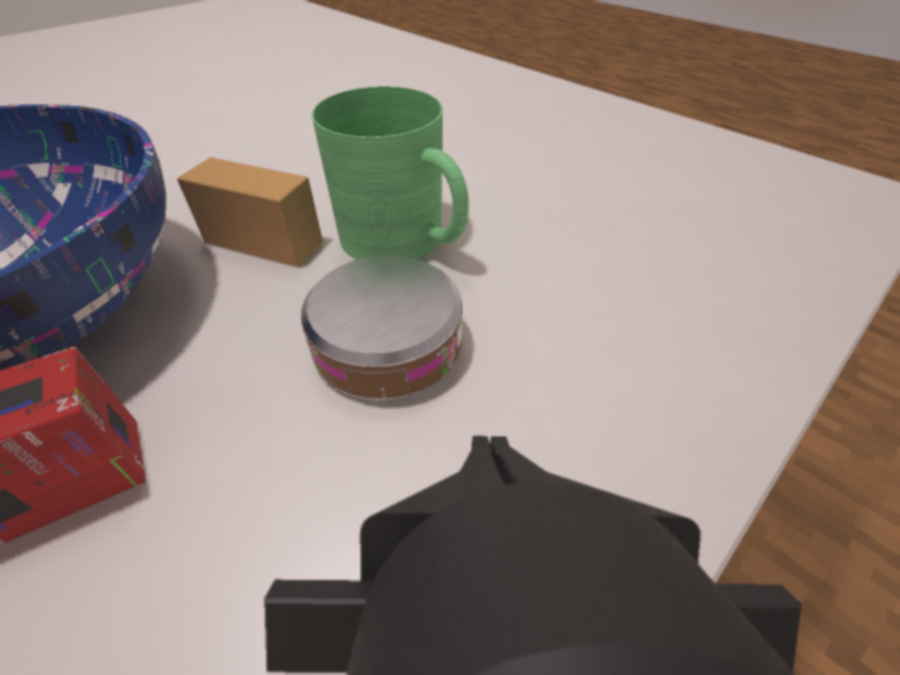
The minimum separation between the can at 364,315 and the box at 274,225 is 55 millimeters.
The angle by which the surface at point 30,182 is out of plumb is 33°.
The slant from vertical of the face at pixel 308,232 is 0°.
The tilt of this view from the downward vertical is 44°.
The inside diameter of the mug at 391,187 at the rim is 76 millimeters.
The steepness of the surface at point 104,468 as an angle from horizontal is 90°.
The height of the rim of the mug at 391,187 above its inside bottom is 86 millimeters.
